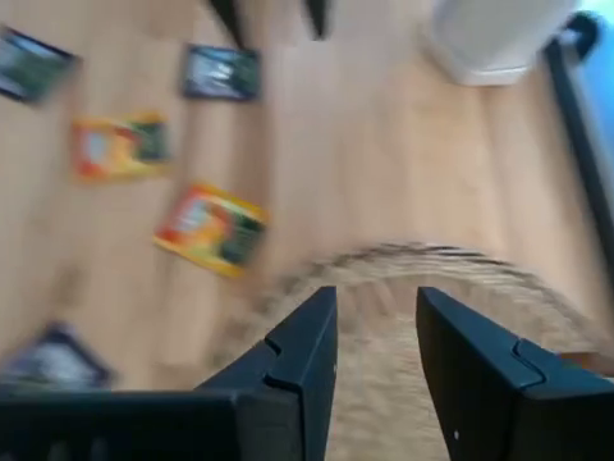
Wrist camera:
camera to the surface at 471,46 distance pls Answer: 40.9 cm
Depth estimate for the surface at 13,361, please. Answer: 30.8 cm
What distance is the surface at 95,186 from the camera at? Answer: 36.5 cm
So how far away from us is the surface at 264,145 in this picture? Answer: 39.5 cm
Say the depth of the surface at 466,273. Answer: 35.7 cm
